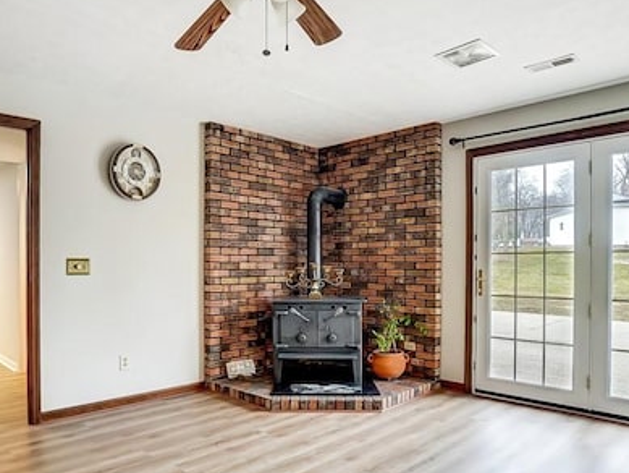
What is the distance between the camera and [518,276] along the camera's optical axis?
4028 millimetres

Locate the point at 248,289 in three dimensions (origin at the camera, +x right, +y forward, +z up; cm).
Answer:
(-66, 469, -53)

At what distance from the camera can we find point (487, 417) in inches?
140

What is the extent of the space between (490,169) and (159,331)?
3.22 m

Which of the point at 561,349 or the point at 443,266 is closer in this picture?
the point at 561,349

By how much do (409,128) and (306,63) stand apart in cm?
176

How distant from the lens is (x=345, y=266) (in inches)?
204

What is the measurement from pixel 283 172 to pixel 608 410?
3562 mm

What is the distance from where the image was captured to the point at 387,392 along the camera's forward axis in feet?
12.8

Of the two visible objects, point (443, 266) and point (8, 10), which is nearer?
point (8, 10)

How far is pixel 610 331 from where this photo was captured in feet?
11.6

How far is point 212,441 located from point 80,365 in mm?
1300

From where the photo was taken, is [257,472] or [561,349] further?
[561,349]

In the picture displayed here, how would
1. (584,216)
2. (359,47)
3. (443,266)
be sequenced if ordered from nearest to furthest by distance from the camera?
(359,47) < (584,216) < (443,266)

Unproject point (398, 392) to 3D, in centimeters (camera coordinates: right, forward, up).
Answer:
(70, 390, -130)

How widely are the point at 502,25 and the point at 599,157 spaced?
1.56 m

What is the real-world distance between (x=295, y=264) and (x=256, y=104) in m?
1.87

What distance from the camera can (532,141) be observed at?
396cm

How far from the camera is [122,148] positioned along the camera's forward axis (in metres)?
3.88

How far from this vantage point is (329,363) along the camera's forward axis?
4.45m

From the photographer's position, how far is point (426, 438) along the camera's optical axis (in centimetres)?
312

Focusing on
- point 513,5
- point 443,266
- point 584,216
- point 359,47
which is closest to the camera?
point 513,5

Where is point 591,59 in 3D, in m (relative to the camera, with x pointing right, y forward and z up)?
(1.76, 3.11, 1.13)
